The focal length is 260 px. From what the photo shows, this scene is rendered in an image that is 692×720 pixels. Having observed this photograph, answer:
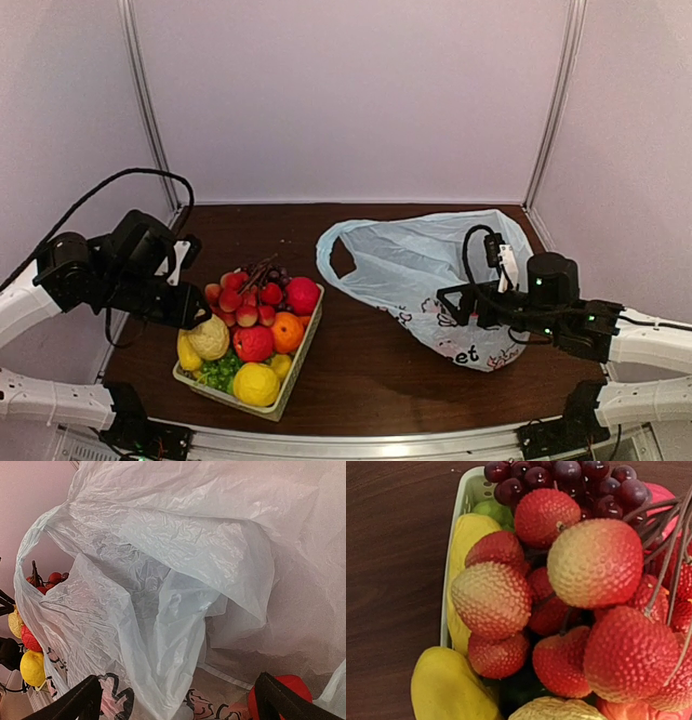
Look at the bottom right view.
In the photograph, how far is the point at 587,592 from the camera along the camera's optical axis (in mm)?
89

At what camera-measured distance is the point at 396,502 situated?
0.30 metres

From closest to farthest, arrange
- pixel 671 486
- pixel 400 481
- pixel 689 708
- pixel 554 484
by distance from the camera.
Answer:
pixel 689 708, pixel 554 484, pixel 400 481, pixel 671 486

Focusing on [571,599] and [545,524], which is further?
[545,524]

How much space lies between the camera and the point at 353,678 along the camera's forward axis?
0.25 m

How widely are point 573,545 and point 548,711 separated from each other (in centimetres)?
6.7

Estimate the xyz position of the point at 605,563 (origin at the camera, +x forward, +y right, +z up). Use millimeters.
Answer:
(87, 30, 9)

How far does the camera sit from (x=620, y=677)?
3.28 inches

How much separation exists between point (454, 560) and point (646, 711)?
15.9cm

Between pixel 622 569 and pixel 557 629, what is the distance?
0.05 metres

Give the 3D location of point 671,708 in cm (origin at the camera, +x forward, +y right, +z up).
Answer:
(9.8, 7.0, -5.4)

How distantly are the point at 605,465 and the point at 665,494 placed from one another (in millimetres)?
66

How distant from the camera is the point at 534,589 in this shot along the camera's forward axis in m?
0.13

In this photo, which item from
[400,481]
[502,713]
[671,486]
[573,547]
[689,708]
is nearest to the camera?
[573,547]

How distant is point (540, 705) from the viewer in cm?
10.5

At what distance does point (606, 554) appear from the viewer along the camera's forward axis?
87mm

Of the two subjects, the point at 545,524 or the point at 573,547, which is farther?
the point at 545,524

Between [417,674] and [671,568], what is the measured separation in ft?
0.50

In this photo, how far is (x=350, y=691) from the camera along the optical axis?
24.9 centimetres

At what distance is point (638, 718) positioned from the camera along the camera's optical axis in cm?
12.4

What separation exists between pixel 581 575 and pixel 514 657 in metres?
0.06

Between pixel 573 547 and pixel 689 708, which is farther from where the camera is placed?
pixel 689 708

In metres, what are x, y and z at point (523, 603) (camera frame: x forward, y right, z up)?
(0.118, 0.002, -0.006)
